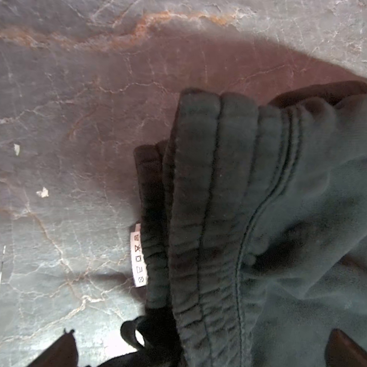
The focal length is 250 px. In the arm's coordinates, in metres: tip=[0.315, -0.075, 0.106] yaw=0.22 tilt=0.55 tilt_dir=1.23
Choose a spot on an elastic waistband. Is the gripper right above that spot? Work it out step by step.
Elastic waistband: pixel (206, 289)
Spot straight below the gripper: (179, 311)
Error right in the image ≈ 0.014 m
Error up in the image ≈ 0.009 m
Image right, in the arm's axes = (cos(yaw), sin(yaw)) = (cos(0.22), sin(0.22)) = (0.976, 0.218)
Image up, in the arm's axes = (-sin(yaw), cos(yaw)) = (-0.218, 0.976)
Move = error right × image right + error up × image up = 0.014 × (0.976, 0.218) + 0.009 × (-0.218, 0.976) = (0.012, 0.012) m
Goal = tip + move = (0.315, -0.075) + (0.012, 0.012) = (0.327, -0.063) m
Length of the move = √(0.012² + 0.012²) = 0.017 m
Lined up (within 0.02 m)? 0.017 < 0.02, so yes
